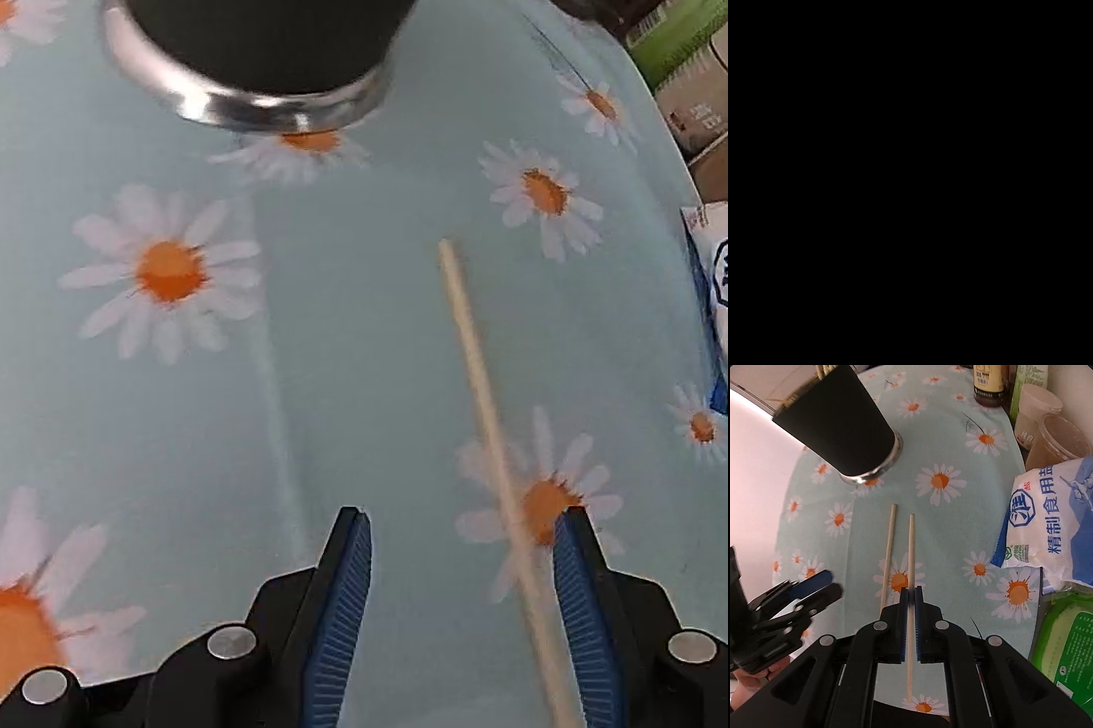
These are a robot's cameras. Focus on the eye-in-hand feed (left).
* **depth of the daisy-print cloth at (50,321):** 149mm
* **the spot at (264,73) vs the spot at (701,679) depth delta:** 124mm
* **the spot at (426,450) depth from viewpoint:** 177mm
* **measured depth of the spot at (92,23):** 191mm
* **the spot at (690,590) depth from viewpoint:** 193mm
